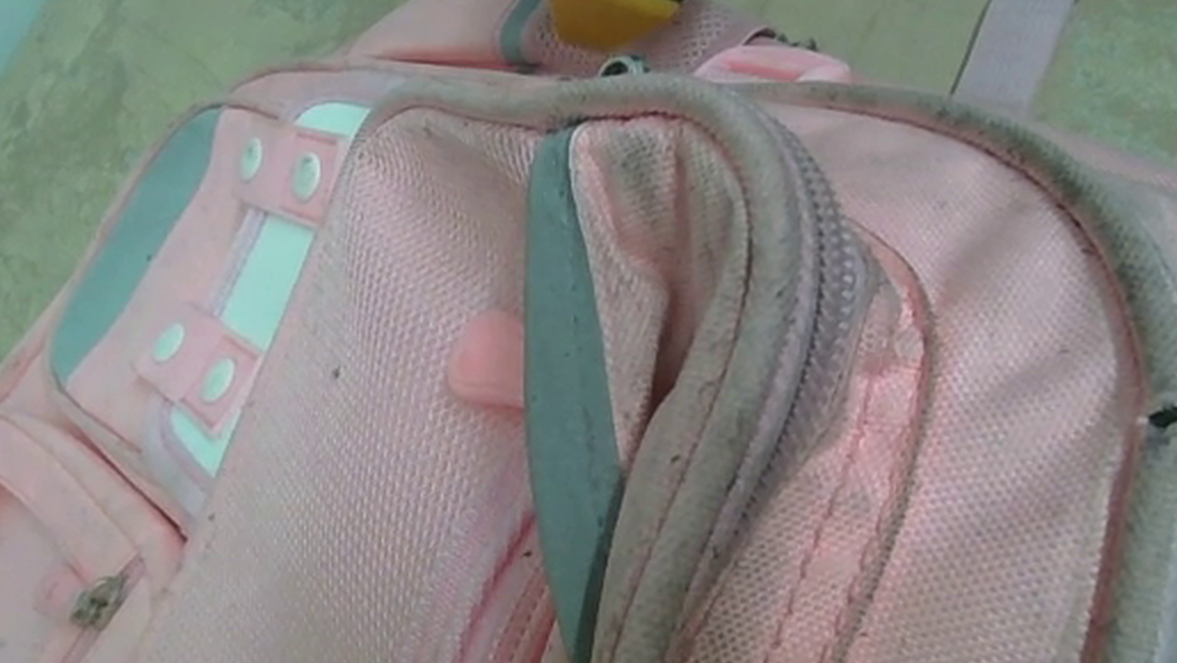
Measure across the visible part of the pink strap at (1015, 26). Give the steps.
Real size ≈ 2.8 cm
Opposite edges: (984, 13), (1057, 44)
Apparent size = sqrt((1057 - 984)^2 + (44 - 13)^2) = 79 px
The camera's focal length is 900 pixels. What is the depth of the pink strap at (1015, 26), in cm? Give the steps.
Distance = focal length * real size / apparent size = 900 * 2.8 / 79 = 31.9 cm
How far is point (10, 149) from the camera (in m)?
0.498
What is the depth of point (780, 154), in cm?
9.8
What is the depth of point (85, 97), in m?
0.494
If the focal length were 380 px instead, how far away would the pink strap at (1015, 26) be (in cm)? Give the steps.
Distance = focal length * real size / apparent size = 380 * 2.8 / 79 = 13.5 cm
